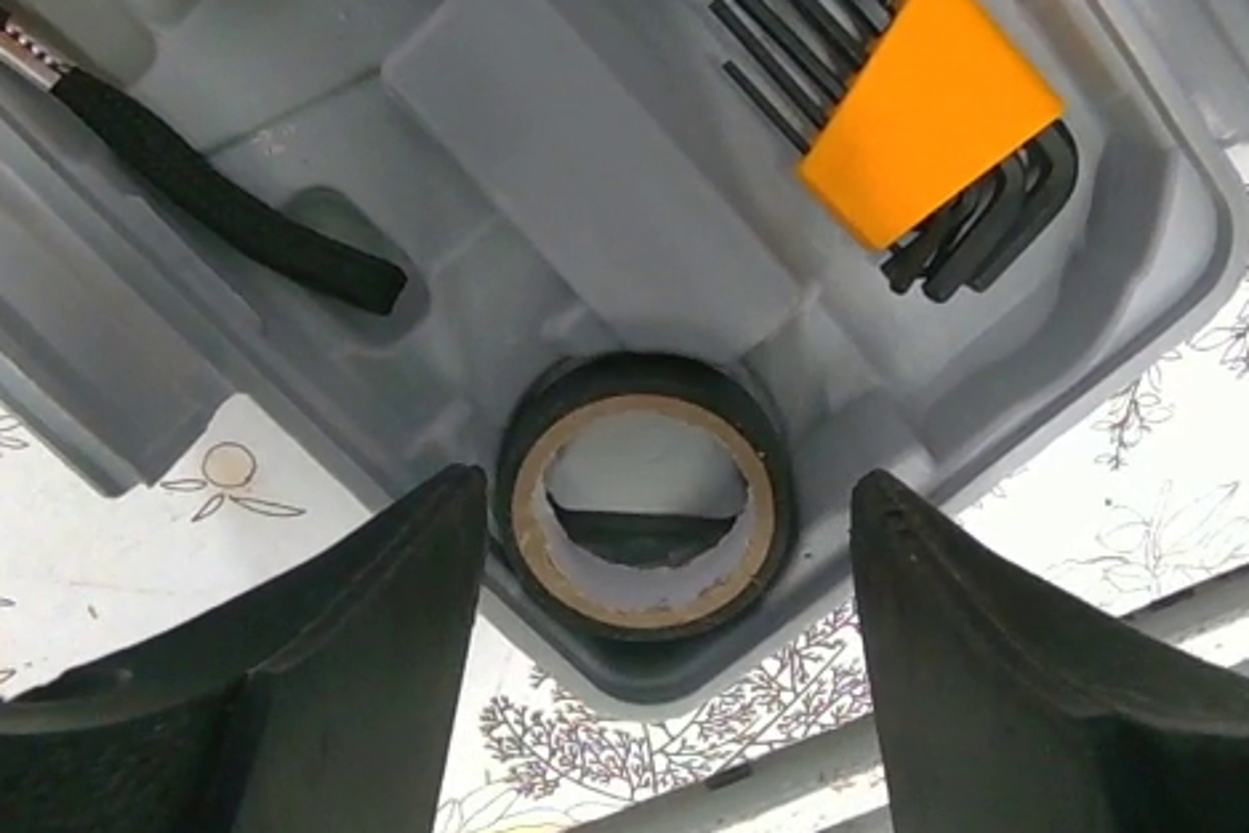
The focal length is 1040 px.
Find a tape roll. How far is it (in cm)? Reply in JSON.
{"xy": [624, 576], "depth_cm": 16.2}
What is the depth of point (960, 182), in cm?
14.4
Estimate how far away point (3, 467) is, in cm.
16.4
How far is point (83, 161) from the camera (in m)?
0.134
